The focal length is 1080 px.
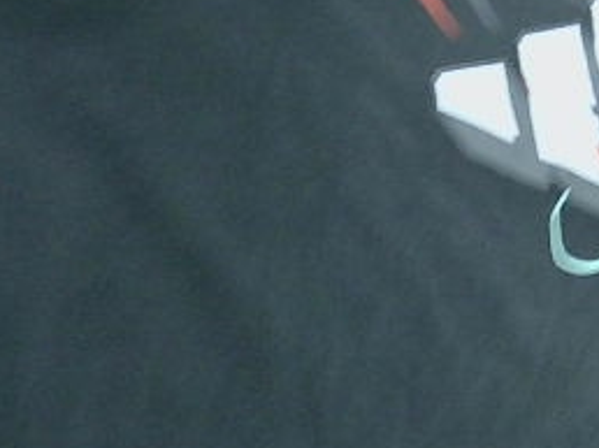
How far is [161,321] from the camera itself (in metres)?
0.336

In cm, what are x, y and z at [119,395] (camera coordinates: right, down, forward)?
(-5.2, 5.1, 32.6)

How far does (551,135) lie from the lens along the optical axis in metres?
0.439

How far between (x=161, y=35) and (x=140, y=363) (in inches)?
4.12

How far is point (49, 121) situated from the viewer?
330 mm

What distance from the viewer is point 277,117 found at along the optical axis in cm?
37.1

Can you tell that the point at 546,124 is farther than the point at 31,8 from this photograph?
Yes

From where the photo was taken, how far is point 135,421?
327 mm

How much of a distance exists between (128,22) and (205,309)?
94mm

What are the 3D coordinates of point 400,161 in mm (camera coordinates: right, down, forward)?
(37, -23, 395)

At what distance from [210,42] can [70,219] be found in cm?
7.7

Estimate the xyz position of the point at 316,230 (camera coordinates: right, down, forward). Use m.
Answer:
(0.006, 0.002, 0.370)

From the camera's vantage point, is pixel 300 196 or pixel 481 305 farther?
pixel 481 305

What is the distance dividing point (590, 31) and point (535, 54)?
0.124 feet

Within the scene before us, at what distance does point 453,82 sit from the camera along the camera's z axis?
1.367 feet

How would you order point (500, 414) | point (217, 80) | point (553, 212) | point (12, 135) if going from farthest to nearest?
point (553, 212) > point (500, 414) > point (217, 80) > point (12, 135)

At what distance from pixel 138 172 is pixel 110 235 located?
2.2 cm

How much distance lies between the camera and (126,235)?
1.100ft

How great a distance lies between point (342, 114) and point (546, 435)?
0.145 m

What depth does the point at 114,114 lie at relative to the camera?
34.1 centimetres

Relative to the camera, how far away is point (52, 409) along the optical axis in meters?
0.316

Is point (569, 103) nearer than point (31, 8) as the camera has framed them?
No

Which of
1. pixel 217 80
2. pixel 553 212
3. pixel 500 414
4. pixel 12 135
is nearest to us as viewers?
pixel 12 135
